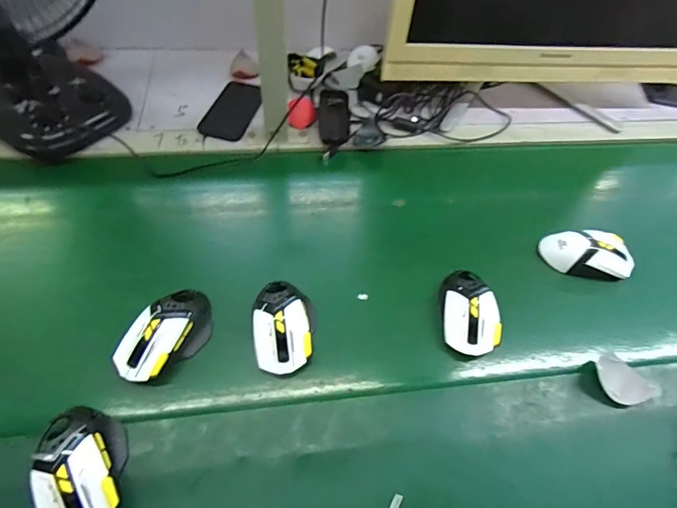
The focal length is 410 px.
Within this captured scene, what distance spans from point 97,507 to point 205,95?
0.606 m

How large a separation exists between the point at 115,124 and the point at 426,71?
494 millimetres

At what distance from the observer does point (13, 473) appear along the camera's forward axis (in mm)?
398

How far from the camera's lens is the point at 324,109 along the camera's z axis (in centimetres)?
68.5

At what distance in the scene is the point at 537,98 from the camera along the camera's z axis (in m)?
0.760

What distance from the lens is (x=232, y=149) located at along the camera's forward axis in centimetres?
63.6

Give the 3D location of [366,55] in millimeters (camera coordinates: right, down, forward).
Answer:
(52, -370, 764)

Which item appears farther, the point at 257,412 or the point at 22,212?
the point at 22,212

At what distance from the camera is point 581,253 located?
554mm

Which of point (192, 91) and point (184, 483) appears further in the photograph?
point (192, 91)

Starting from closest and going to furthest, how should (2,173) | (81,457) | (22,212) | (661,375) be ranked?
1. (81,457)
2. (661,375)
3. (22,212)
4. (2,173)

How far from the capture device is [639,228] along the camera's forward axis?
2.936 feet

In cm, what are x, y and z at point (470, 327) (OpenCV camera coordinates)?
(15.6, 8.7, 48.6)

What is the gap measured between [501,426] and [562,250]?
0.263 metres

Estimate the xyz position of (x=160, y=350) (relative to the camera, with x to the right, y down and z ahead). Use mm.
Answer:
(-188, 102, 433)

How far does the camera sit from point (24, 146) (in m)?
0.647

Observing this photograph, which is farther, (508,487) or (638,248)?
(638,248)

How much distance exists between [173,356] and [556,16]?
32.26 inches

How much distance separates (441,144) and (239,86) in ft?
1.217

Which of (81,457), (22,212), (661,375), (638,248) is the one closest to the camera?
(81,457)

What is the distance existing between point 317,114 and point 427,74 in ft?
0.630

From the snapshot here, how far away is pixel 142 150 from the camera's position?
24.19 inches

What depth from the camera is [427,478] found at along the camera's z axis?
410mm
